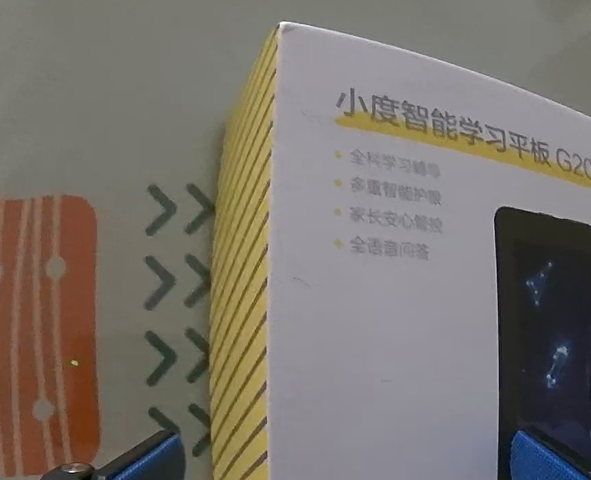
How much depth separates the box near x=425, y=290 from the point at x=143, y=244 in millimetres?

roughly 66 millimeters

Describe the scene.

A white box with yellow striped sides and Chinese text lies on a greyish surface, with a picture of a dark tablet on its front. To its left, the surface has dark chevron marks and an orange-red patch with pale lines and dots. Two blue gripper fingertips show at the bottom edge.

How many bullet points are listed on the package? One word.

Four

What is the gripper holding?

The gripper doesn't appear to be holding anything.

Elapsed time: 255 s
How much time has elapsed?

255 seconds have elapsed.

